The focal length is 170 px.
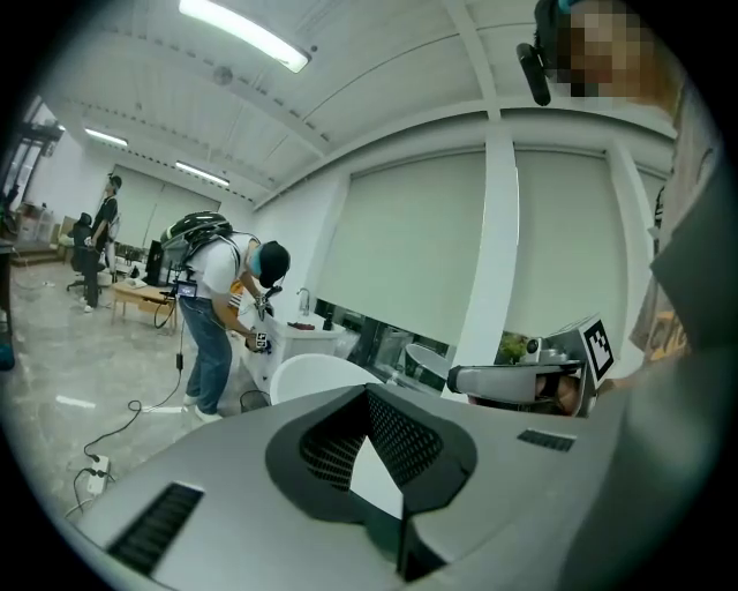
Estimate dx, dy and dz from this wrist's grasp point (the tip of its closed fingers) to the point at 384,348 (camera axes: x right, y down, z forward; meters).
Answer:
(0.156, 0.544, 1.821)

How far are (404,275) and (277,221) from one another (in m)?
2.87

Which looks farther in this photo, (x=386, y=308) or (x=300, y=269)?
(x=300, y=269)

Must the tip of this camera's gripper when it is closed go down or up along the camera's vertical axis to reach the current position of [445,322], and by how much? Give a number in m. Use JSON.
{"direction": "down", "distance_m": 0.125}

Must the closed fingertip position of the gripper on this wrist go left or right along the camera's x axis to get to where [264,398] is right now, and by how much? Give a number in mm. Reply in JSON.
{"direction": "left", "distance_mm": 763}

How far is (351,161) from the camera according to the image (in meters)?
1.87

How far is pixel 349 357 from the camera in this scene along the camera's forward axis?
1.59 m

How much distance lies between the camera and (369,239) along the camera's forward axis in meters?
1.62

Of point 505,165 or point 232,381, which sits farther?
point 232,381

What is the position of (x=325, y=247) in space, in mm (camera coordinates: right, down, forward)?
(-514, -558, 1945)

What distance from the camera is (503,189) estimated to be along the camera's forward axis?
2.776 ft

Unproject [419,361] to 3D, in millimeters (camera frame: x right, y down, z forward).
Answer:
(503, 681, 1690)

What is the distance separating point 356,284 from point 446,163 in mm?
1409

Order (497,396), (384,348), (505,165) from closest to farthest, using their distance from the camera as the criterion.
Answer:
(497,396), (505,165), (384,348)

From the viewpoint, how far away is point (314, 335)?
114.8 centimetres

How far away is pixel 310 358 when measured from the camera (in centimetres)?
98.7

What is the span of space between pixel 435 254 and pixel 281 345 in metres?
1.23

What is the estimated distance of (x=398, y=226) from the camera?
4.793 ft

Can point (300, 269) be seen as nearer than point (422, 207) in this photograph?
No

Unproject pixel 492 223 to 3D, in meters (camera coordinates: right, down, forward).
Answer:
(0.736, -0.435, 0.875)

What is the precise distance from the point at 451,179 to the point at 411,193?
1.242 ft

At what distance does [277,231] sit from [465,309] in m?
3.10

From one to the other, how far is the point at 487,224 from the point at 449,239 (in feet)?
1.01

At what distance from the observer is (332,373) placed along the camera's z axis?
1.05 m

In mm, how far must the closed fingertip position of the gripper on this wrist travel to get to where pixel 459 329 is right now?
1085

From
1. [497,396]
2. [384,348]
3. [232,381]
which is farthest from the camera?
[384,348]

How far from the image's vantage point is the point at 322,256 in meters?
1.94
